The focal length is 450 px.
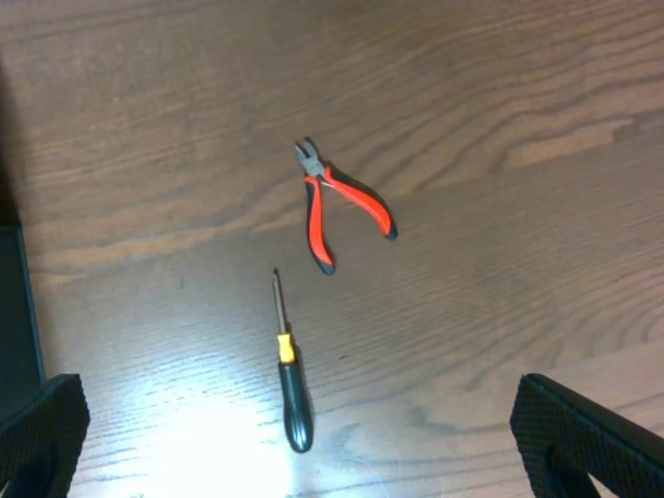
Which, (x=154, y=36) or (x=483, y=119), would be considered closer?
(x=154, y=36)

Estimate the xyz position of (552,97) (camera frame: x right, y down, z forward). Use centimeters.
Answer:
(18.8, -13.0, 39.7)

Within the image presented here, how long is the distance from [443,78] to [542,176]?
12.0 cm

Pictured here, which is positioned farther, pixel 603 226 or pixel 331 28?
pixel 603 226

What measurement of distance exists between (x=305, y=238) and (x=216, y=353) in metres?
0.122

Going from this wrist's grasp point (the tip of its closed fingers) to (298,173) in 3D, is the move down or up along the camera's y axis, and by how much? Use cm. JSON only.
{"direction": "up", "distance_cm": 9.7}

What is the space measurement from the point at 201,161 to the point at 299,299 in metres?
0.141

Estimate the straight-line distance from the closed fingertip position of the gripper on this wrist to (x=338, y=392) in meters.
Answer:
0.305

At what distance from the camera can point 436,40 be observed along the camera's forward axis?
383 mm

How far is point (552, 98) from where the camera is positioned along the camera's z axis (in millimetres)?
397

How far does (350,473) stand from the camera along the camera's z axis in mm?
391

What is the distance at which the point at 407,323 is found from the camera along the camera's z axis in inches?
15.40

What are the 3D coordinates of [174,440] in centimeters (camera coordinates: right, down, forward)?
(-13.4, 16.3, 37.1)

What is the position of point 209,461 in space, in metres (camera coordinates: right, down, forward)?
(-0.105, 0.182, 0.375)

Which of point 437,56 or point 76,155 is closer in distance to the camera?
point 76,155

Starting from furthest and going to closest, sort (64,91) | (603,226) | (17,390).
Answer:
1. (603,226)
2. (64,91)
3. (17,390)

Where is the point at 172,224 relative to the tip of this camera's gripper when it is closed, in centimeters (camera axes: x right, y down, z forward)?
(-12.5, -5.4, 26.8)

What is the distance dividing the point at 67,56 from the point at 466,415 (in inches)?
17.84

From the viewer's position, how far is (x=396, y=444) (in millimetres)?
395

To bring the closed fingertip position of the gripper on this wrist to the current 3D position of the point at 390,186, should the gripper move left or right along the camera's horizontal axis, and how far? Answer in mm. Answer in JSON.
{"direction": "right", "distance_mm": 56}

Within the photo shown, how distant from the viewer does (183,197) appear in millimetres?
363

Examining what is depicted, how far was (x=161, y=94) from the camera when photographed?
357 mm

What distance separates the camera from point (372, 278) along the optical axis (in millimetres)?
385

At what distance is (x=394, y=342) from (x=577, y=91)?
26.6cm

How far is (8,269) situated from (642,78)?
54.6cm

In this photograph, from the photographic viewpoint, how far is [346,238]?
381mm

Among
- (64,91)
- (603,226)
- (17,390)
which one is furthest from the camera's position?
(603,226)
